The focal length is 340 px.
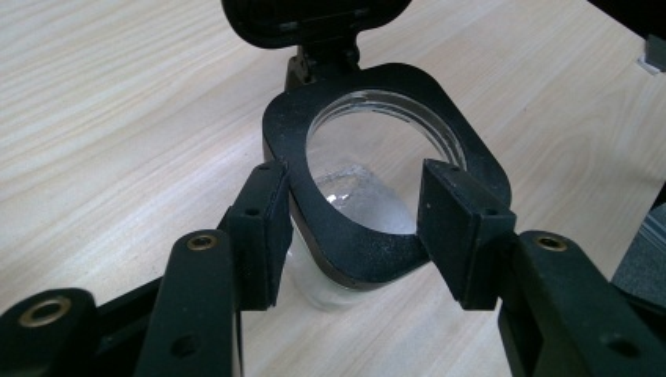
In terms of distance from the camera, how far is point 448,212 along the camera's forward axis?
0.270 feet

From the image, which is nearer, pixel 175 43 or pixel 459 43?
pixel 175 43

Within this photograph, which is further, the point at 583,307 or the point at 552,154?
the point at 552,154

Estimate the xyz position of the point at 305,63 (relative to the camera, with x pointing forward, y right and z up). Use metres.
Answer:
(0.135, -0.011, 0.049)

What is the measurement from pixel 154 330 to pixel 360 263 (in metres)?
0.061

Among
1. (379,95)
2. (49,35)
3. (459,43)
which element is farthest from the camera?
(459,43)

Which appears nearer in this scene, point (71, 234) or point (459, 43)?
point (71, 234)

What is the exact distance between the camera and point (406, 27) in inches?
10.84

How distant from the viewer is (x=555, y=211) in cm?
22.1

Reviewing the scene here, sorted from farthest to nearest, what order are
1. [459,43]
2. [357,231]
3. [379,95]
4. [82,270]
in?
1. [459,43]
2. [82,270]
3. [379,95]
4. [357,231]

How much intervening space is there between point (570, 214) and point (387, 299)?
14.1 centimetres

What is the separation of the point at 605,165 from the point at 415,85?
0.664ft

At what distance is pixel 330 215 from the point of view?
10.3 centimetres

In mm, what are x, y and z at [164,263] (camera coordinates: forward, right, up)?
(167, -83, -37)

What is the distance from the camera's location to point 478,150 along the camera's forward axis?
116mm

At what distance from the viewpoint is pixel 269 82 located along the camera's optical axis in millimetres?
227

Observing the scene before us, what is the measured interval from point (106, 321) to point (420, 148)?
7.87 inches

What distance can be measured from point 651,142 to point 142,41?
382 mm

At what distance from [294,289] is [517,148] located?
18.2 centimetres

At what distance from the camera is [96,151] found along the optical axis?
186 mm

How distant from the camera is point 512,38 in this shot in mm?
293

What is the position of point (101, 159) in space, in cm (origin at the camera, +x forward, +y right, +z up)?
(18.4, -12.6, 1.6)

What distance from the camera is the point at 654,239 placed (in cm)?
101.6
